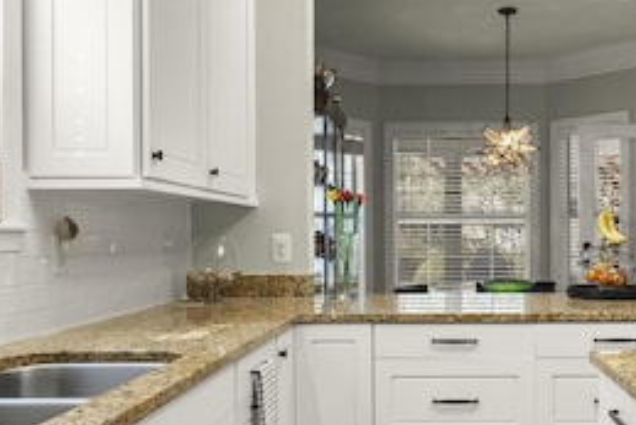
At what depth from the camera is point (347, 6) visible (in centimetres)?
515

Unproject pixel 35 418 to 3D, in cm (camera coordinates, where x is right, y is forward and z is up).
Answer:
(-56, 166, -42)

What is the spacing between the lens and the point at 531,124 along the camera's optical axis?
6.60 metres

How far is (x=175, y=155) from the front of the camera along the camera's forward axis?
2.56 metres

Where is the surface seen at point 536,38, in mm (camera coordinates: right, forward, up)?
(1635, 5776, 1290)

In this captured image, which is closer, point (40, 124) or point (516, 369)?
point (40, 124)

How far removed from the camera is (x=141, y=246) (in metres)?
3.16

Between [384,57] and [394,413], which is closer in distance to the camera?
[394,413]

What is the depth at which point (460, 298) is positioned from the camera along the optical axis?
359 cm

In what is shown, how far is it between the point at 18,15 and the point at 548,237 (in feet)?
16.6

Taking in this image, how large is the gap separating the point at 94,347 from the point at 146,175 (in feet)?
1.69

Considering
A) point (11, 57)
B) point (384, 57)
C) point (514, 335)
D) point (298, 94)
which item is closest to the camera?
point (11, 57)

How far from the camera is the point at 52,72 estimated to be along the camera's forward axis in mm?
2310

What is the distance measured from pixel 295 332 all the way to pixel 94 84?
45.7 inches

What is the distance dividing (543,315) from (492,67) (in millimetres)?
4164

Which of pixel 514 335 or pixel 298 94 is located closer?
pixel 514 335

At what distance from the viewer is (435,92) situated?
6719 millimetres

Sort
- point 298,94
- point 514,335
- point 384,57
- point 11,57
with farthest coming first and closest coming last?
point 384,57 > point 298,94 > point 514,335 > point 11,57

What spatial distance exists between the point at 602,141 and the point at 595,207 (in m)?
0.52

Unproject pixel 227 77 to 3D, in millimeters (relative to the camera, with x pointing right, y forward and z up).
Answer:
(-334, 3159, 515)

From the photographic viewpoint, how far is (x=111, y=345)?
6.94 feet

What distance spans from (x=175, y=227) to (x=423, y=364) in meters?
1.28

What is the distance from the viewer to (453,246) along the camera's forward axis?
6.68m
